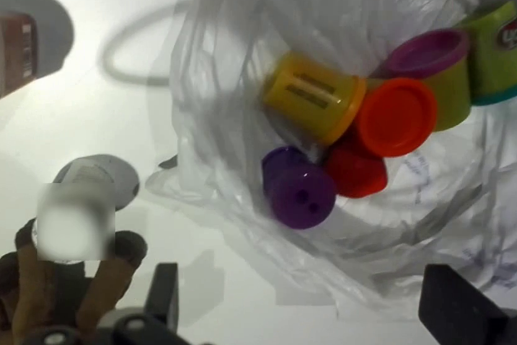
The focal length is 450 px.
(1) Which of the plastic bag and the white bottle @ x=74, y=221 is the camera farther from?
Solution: the plastic bag
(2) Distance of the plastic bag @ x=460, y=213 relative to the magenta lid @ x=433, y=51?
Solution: approximately 0.120 meters
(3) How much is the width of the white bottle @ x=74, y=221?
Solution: approximately 0.047 meters
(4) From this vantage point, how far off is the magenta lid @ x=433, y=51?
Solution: approximately 0.306 meters
